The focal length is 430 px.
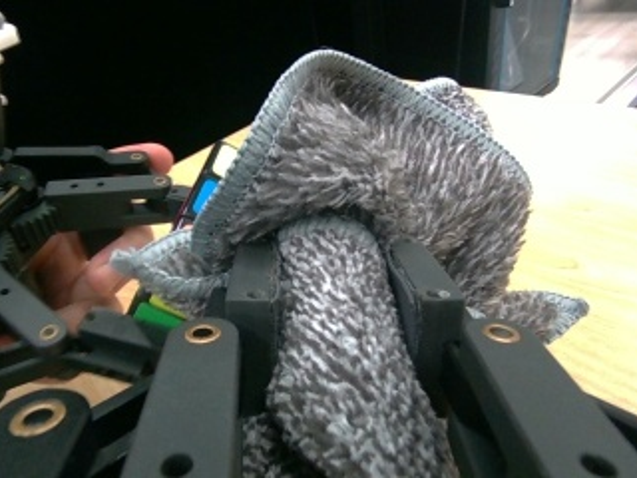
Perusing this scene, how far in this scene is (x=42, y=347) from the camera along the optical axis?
0.398 feet

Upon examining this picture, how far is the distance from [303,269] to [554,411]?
4.7cm

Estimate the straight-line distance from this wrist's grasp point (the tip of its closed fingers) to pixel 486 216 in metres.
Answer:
0.047

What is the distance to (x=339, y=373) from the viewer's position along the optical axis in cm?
7.3

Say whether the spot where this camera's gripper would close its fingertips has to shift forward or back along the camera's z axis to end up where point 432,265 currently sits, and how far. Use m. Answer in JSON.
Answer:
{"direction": "back", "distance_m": 0.024}

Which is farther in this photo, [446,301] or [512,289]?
[512,289]

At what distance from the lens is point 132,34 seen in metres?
0.890

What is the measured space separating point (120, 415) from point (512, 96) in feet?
1.772

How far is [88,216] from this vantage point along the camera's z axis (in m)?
0.173

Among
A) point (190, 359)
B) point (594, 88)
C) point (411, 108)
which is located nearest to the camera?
point (190, 359)

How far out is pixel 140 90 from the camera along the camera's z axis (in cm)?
93.7

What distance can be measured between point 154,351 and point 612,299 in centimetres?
25.9

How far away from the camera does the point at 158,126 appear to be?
0.992 meters

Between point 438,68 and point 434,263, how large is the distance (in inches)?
56.47

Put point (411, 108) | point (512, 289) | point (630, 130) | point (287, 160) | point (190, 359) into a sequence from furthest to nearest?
1. point (630, 130)
2. point (512, 289)
3. point (411, 108)
4. point (287, 160)
5. point (190, 359)

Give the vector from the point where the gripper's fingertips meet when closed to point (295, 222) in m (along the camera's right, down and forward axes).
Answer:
(-0.007, -0.010, -0.018)

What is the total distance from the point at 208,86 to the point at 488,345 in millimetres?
1115

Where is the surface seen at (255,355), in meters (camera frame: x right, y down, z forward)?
(-0.011, 0.020, 0.073)

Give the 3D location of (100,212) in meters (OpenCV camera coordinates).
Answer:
(-0.091, -0.011, 0.174)

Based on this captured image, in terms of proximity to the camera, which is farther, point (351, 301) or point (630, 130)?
point (630, 130)

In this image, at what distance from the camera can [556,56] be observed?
1.744 m

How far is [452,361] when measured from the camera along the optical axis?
2.95 inches

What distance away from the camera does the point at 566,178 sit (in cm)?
36.6

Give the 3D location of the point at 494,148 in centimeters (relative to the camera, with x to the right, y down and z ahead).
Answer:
(4.7, -2.4, 11.8)

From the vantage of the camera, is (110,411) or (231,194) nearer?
(110,411)

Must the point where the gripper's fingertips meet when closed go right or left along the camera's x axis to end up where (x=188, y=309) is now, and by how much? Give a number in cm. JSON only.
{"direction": "left", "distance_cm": 3.2}
